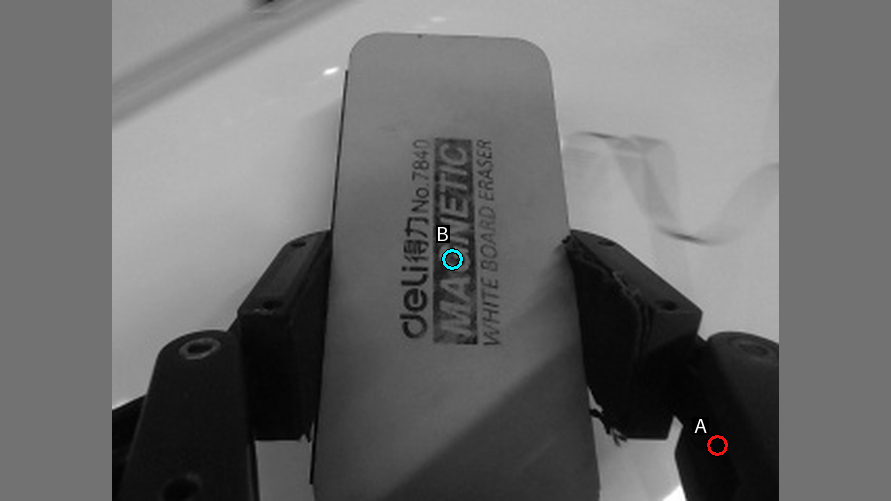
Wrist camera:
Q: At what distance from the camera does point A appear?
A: That's 0.061 m.
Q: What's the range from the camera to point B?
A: I'd estimate 0.085 m.
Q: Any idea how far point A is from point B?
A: About 0.047 m.
